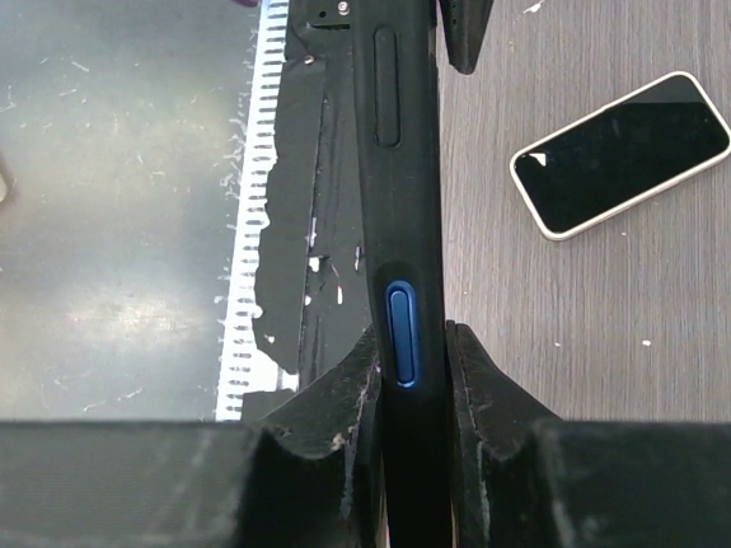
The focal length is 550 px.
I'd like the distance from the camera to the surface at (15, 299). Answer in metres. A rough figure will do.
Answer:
0.54 metres
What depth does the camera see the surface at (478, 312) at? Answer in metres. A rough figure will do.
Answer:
0.41 metres
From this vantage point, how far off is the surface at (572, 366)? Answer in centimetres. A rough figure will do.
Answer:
38 centimetres
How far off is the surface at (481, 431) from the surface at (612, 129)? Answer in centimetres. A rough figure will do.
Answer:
38 centimetres
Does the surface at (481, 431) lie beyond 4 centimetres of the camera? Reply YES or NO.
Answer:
YES
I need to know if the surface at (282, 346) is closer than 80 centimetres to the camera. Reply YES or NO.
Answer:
YES
